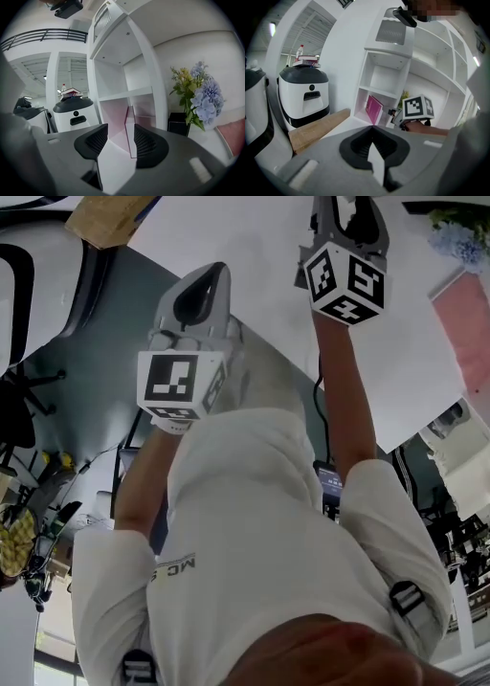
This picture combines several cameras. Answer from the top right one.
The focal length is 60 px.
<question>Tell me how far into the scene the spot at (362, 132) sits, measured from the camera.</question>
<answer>Around 8.2 centimeters</answer>
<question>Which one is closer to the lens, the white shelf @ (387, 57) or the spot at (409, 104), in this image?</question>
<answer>The spot at (409, 104)</answer>
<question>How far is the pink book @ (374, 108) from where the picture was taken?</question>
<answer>Around 44.0 centimeters</answer>
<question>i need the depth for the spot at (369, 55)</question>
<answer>Around 35.6 centimeters</answer>
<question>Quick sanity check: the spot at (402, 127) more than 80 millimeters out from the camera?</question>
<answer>Yes</answer>
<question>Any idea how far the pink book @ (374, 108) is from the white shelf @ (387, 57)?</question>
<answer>Around 38.3 centimeters</answer>
